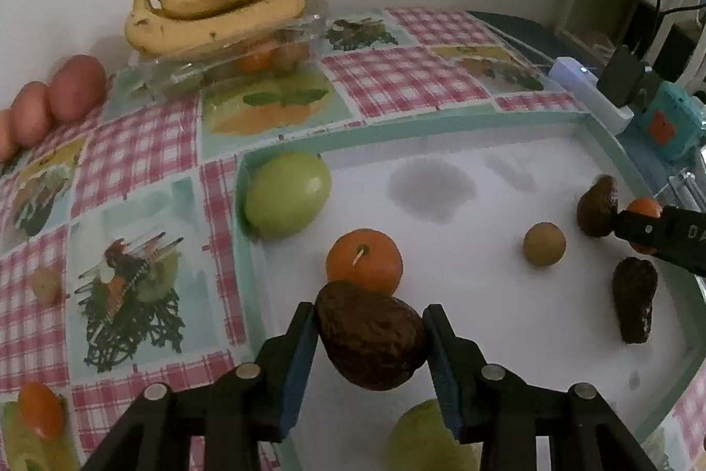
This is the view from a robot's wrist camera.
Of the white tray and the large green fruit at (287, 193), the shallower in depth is the large green fruit.
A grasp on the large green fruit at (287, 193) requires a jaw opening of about 49 mm.
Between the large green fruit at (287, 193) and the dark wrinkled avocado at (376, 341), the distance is 86 mm.
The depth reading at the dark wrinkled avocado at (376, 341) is 96 mm.
